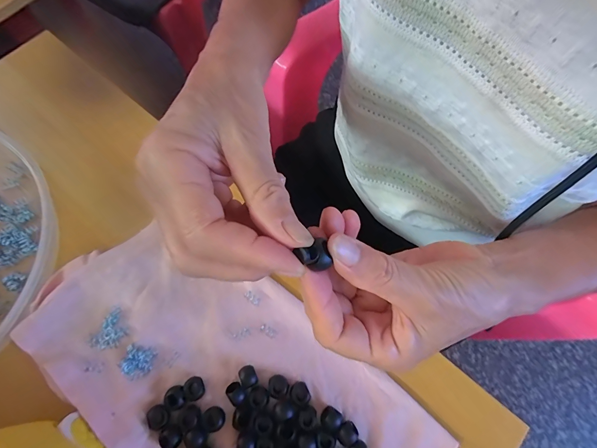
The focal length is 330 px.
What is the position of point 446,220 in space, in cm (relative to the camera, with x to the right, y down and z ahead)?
(14.3, -0.3, 31.9)

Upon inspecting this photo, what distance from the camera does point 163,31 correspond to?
0.687 meters

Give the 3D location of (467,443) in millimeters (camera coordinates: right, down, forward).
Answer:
(132, 171, 257)

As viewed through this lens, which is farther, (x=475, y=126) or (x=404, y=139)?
(x=404, y=139)

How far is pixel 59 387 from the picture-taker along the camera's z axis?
0.234 m

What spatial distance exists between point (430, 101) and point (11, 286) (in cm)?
35.4

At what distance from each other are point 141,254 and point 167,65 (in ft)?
2.877

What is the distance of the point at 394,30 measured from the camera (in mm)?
219

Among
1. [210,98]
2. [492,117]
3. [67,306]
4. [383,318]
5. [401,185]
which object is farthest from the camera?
[401,185]

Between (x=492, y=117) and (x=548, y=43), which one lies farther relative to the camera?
(x=492, y=117)

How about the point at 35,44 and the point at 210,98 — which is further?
the point at 35,44

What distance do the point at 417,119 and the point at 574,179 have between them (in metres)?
0.114

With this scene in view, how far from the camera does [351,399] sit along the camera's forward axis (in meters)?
0.246

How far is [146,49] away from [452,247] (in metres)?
0.969

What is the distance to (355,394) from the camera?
0.248 metres

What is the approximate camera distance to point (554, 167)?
0.196m

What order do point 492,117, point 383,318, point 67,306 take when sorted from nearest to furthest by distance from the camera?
point 383,318
point 492,117
point 67,306

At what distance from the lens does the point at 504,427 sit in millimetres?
251

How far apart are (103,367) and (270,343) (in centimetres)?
12.4

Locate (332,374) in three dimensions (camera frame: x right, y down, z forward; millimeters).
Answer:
(27, 116, 254)

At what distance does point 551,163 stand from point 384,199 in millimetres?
161

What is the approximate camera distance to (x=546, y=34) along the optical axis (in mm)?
165

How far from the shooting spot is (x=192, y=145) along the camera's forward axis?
14.7cm
